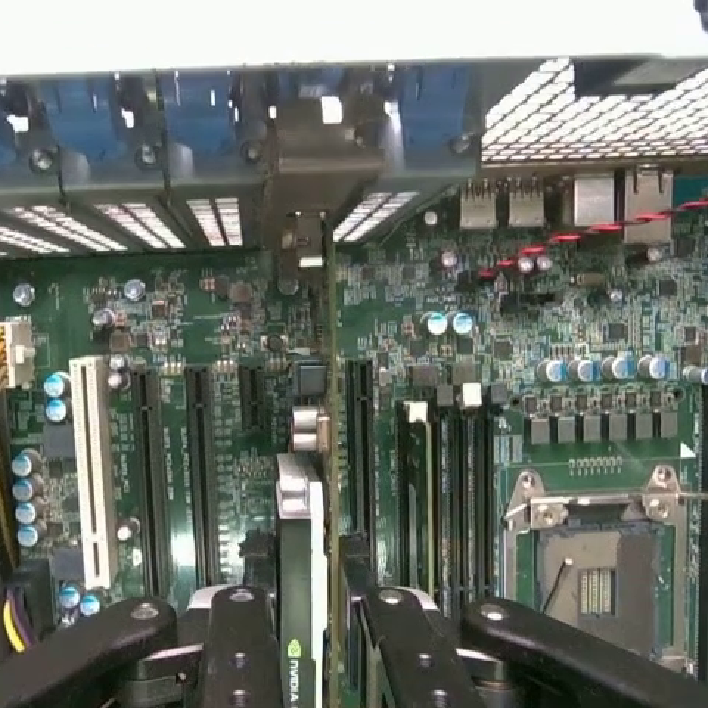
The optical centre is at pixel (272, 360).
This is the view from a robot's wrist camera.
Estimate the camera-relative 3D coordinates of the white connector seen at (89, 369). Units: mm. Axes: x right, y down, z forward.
-66, 3, 209

